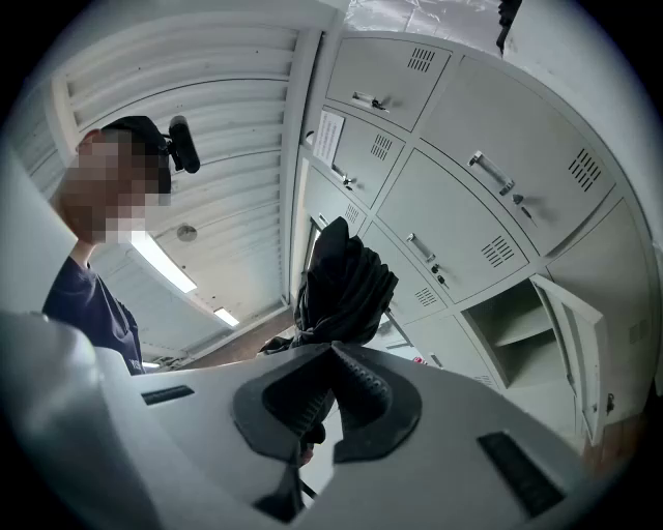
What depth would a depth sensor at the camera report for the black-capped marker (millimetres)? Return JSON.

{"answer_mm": null}

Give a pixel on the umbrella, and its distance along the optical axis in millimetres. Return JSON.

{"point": [342, 285], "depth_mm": 114}

